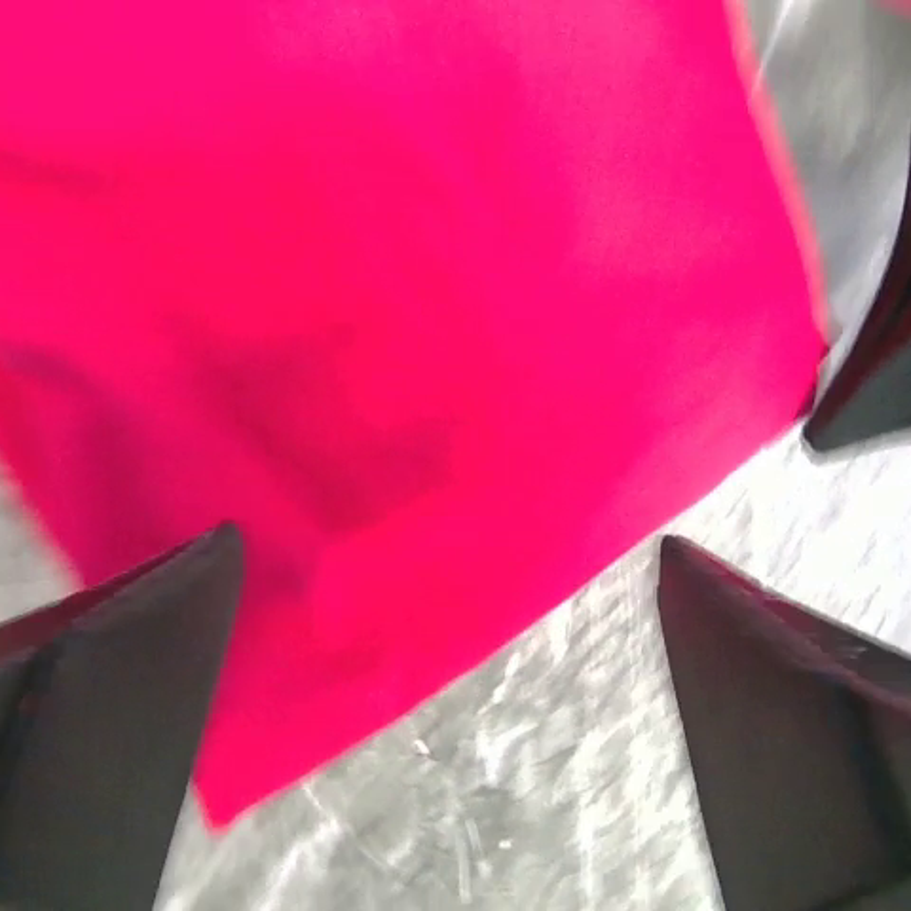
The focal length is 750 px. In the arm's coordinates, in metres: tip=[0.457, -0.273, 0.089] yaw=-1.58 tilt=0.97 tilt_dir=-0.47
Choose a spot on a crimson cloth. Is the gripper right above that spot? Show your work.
Crimson cloth: at (422, 289)
Going straight down, the gripper lands at: (326, 514)
Gap right in the picture ~ 0.025 m
Gap up in the picture ~ 0.063 m
Picture right, in the arm's axes = (cos(yaw), sin(yaw)) = (cos(-1.58), sin(-1.58)) = (-0.009, -1.000)
Picture up, in the arm's axes = (-sin(yaw), cos(yaw)) = (1.000, -0.009)
Move = gap right * picture right + gap up * picture up = 0.025 * (-0.009, -1.000) + 0.063 * (1.000, -0.009) = (0.063, -0.026) m
New position = tip + move = (0.457, -0.273) + (0.063, -0.026) = (0.520, -0.299) m
Distance to move = sqrt(0.063**2 + (-0.026)**2) = 0.068 m
Lined up (within 0.02 m)? 0.068 >= 0.02, so no
